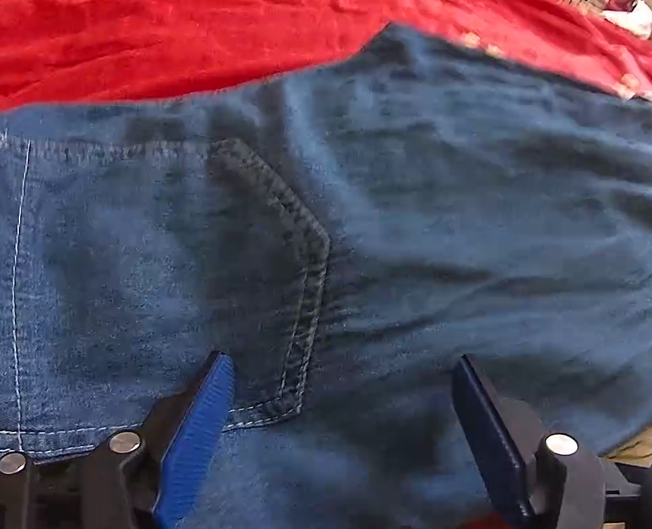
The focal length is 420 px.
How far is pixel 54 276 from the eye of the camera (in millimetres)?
101

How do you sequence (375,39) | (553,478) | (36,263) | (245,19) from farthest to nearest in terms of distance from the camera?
(245,19) > (375,39) > (36,263) > (553,478)

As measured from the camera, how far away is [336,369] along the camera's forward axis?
0.389 ft

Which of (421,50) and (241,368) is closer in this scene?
(241,368)

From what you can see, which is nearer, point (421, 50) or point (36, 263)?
point (36, 263)

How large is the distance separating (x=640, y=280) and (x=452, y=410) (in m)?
0.12

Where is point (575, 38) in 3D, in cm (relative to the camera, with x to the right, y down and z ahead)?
(27.0, -24.7, 34.2)

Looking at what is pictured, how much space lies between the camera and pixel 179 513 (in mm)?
67

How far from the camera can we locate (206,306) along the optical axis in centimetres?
11.8

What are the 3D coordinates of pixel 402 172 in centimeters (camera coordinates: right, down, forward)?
(3.0, -3.7, 16.0)

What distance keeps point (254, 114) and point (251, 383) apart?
0.344 feet

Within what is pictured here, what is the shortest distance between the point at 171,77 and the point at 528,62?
27.2cm

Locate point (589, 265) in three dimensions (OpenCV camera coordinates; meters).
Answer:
(0.114, 0.001, 0.153)

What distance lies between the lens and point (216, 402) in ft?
0.32

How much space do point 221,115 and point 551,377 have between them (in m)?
0.16

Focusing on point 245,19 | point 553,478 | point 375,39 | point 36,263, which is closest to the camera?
point 553,478

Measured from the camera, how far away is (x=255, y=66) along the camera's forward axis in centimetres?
20.9

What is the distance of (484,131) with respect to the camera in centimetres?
18.4

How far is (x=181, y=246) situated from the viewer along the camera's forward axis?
0.12 meters

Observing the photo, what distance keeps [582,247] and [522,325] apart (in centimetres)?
5.7

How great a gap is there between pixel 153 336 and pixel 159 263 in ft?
0.08

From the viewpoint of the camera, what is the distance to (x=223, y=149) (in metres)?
0.15
